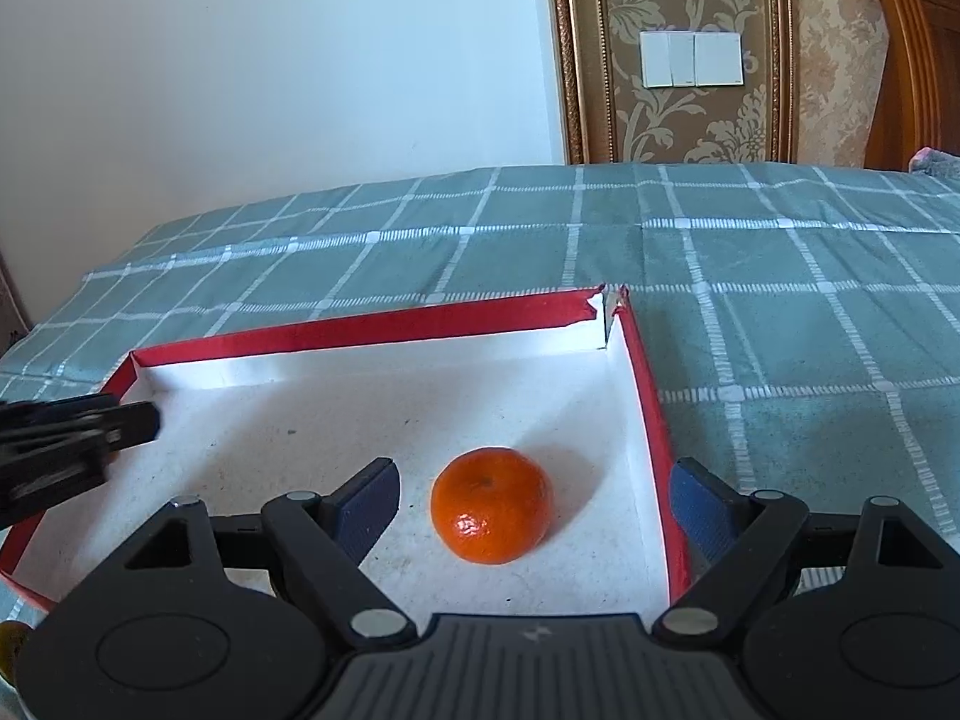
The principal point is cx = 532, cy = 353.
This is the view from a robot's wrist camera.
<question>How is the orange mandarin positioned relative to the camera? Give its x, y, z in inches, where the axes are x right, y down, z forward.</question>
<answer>(-0.6, 2.2, 6.9)</answer>
